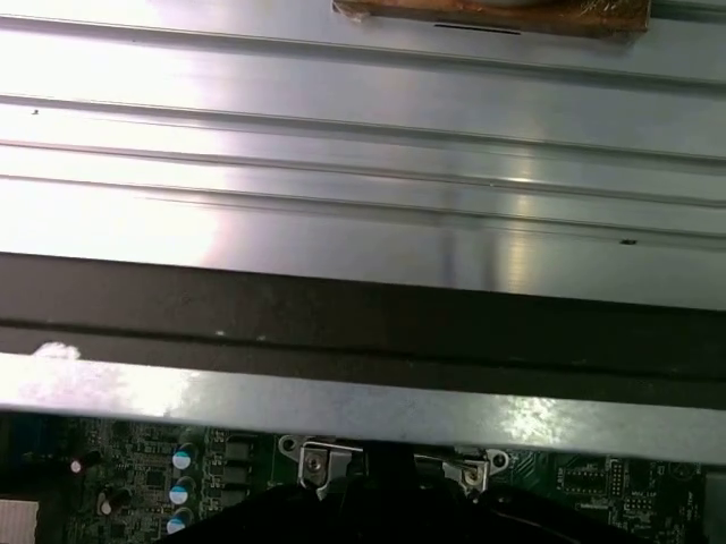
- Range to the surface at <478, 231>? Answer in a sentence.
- The range from the camera to the surface at <478, 231> is 238 millimetres.
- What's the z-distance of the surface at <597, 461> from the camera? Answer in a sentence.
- The camera sees the surface at <597, 461> at a depth of 202 millimetres.
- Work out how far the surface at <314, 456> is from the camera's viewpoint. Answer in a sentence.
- The camera sees the surface at <314, 456> at a depth of 195 millimetres.
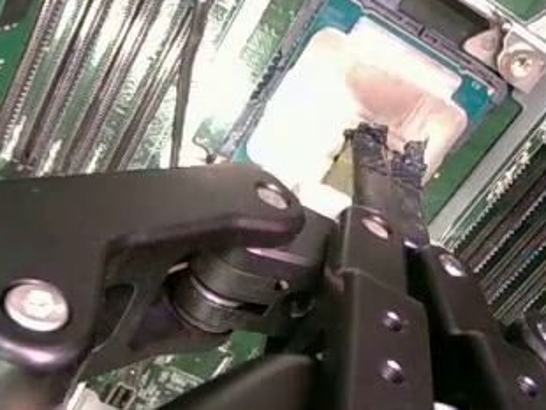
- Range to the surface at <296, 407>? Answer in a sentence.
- The range from the camera to the surface at <296, 407> is 79 millimetres.
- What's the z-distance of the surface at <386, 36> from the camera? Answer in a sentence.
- The camera sees the surface at <386, 36> at a depth of 157 millimetres.
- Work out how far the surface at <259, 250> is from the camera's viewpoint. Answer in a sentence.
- The camera sees the surface at <259, 250> at a depth of 109 millimetres.
